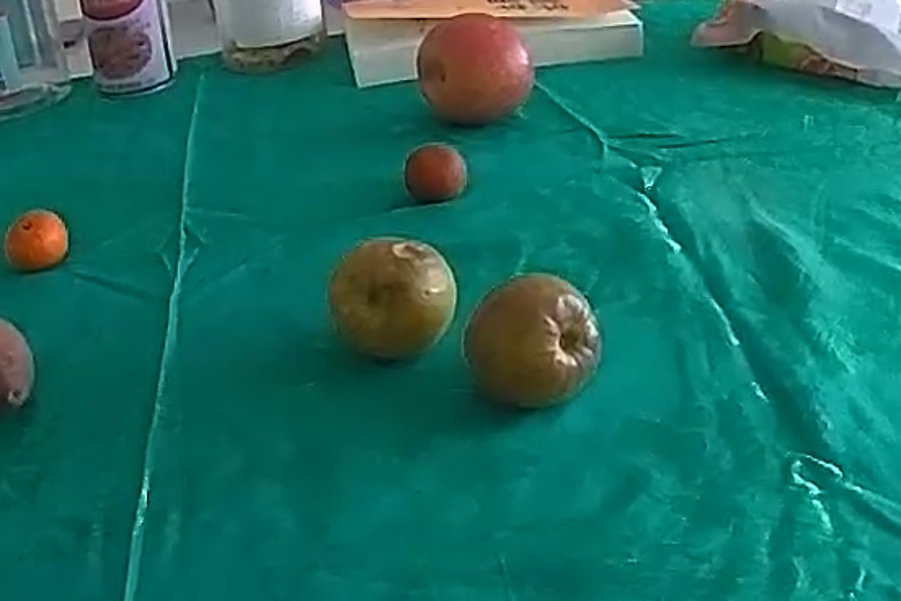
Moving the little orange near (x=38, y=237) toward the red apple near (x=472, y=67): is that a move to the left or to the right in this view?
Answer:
Right
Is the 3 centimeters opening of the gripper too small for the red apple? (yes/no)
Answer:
Yes
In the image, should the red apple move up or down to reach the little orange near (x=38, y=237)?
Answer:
Down
